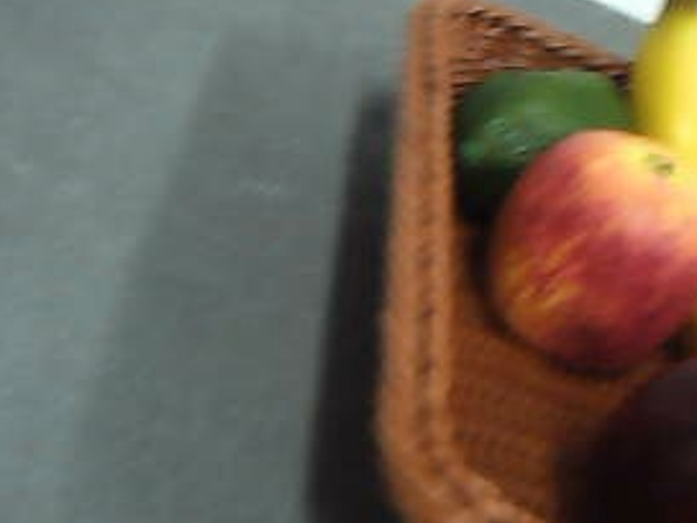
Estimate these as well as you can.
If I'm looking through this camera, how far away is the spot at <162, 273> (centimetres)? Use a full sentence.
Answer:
From the viewpoint of this photo, the spot at <162, 273> is 34.5 cm away.
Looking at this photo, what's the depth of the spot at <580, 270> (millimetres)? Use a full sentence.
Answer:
The spot at <580, 270> appears at a camera distance of 339 mm.
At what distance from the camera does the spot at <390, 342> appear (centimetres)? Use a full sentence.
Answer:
The camera is separated from the spot at <390, 342> by 25.9 cm.
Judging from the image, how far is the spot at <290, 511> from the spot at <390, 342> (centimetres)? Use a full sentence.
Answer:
The Euclidean distance from the spot at <290, 511> to the spot at <390, 342> measures 5.9 cm.
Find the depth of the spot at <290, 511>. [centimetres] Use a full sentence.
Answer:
The distance from the camera to the spot at <290, 511> is 28.9 cm.
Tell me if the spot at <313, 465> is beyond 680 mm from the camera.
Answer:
no
